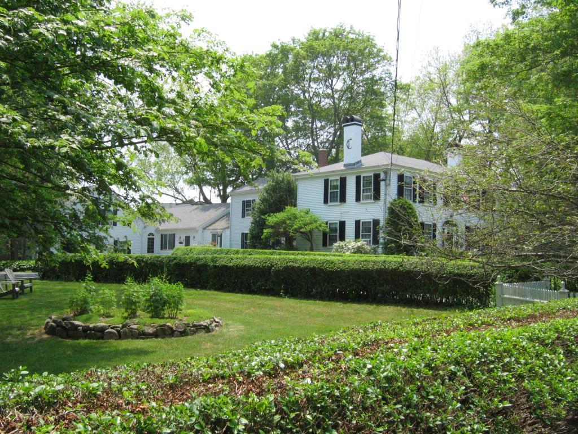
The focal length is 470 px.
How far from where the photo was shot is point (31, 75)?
726cm

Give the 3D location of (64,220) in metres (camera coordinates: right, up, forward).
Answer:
(-3.76, -0.06, 7.87)

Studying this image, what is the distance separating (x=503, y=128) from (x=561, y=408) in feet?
16.5

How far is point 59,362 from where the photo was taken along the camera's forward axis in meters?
7.79

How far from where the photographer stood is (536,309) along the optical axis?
7.75 m

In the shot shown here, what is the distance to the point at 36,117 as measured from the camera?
6.50 m

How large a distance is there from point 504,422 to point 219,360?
244 centimetres

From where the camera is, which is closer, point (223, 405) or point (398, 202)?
point (223, 405)

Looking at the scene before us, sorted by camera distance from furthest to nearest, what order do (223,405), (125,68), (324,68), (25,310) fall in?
(324,68) > (25,310) > (125,68) > (223,405)

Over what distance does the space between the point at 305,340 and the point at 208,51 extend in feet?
21.9

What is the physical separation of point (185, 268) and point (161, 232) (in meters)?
23.0

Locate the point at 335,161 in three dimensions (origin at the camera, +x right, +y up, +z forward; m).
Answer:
(4.87, 5.81, 49.19)

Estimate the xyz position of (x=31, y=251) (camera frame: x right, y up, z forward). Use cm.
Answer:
(-447, -59, 818)

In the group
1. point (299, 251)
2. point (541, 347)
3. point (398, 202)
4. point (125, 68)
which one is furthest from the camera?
point (299, 251)

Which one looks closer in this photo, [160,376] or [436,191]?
[160,376]

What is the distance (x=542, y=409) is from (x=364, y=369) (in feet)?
6.82

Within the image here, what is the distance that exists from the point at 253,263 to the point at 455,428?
15.0 meters

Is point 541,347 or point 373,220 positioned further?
point 373,220

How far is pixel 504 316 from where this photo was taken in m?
6.92

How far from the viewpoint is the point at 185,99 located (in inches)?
382

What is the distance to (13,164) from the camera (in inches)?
333

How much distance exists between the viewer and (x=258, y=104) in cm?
4850

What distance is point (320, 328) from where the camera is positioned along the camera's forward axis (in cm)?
1077
